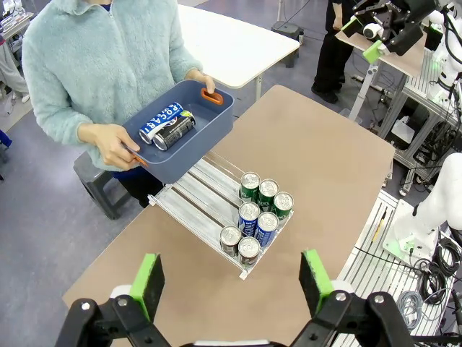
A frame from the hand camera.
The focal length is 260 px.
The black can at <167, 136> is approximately 2 inches in width.
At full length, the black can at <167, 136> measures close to 5 inches.
